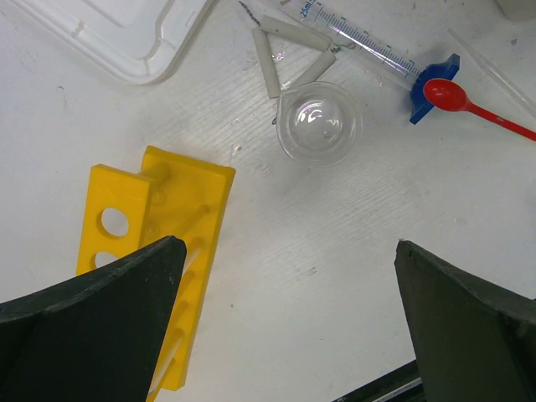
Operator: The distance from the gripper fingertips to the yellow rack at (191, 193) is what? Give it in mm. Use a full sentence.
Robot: The gap between the jaw tips and the yellow rack at (191, 193) is about 189 millimetres.
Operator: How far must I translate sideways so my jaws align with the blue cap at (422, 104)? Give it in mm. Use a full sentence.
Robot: For the fingers to line up with the blue cap at (422, 104), the hand should shift 93 millimetres to the right.
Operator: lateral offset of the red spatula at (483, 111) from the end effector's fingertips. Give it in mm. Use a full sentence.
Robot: The TCP must translate sideways to align with the red spatula at (483, 111), by 141 millimetres to the right.
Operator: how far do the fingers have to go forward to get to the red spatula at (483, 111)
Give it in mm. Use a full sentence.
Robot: Counting only the direction the gripper points, the red spatula at (483, 111) is ahead of the jaw tips by 146 millimetres.
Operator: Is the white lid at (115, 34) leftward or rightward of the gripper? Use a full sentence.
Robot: From the hand's current position, the white lid at (115, 34) is to the left.
